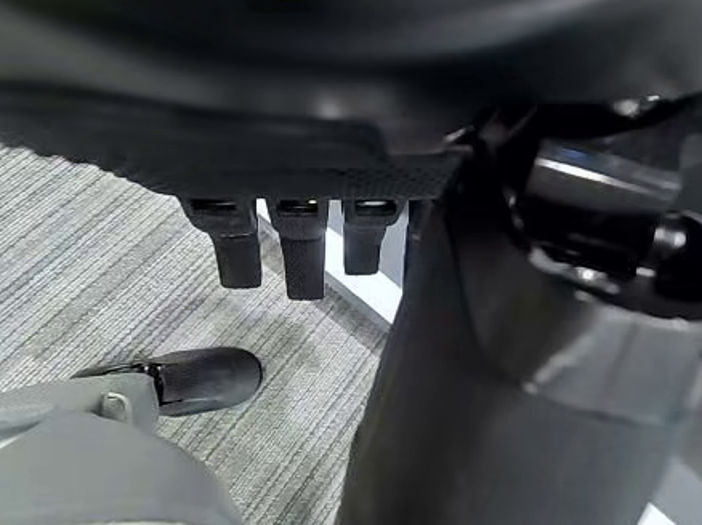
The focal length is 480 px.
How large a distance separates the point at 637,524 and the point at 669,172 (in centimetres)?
5.4

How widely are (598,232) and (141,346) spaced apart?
23.97 inches

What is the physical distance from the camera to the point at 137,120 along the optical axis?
0.216 ft

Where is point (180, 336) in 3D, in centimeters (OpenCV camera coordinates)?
(-20.6, 9.0, 60.5)

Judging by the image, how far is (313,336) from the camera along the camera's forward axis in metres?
0.63

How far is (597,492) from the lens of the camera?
0.07 metres

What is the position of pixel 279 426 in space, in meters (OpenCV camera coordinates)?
(-0.086, 0.202, 0.607)

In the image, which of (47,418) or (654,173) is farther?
(47,418)

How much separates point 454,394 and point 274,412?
1.871ft

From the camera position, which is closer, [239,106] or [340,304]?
[239,106]

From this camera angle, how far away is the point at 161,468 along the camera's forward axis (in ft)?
0.52

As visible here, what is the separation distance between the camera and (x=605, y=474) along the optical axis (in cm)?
6.7

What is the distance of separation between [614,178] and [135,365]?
0.58m

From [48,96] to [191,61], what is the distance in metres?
0.02

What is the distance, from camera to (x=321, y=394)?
622mm

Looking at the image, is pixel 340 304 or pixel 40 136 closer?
pixel 40 136

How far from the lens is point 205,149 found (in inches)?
2.83

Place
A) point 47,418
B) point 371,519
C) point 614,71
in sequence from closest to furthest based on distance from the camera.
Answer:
point 614,71, point 371,519, point 47,418

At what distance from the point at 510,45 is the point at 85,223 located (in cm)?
64.9

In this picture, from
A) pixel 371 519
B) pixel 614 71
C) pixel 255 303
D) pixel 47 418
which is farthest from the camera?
pixel 255 303

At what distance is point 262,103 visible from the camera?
0.06 m

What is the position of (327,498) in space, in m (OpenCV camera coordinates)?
(-0.027, 0.289, 0.605)

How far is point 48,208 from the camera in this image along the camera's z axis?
1.980ft
